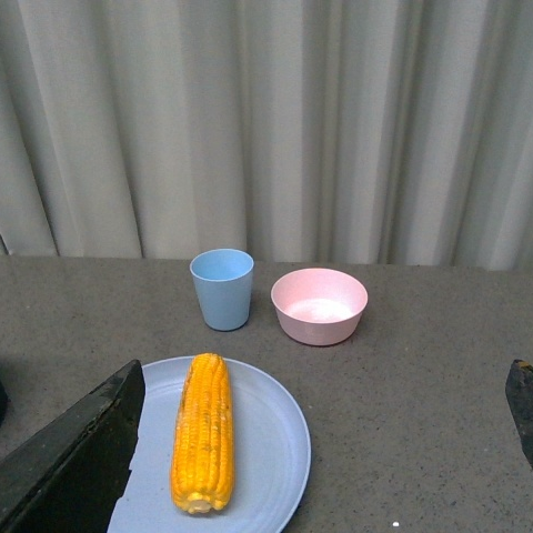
Input: By the rule that equal-sized things look smaller with distance, which of two equal-sized objects at these positions would seem smallest, the corn or the light blue cup?
Output: the light blue cup
Input: Suppose the corn and the light blue cup traded spots. Would the corn then be nearer the camera than the light blue cup?
Output: no
Input: Reading the photo as a north-up map, which of the light blue cup or the corn would you reach first when walking in from its northern edge?
Output: the light blue cup
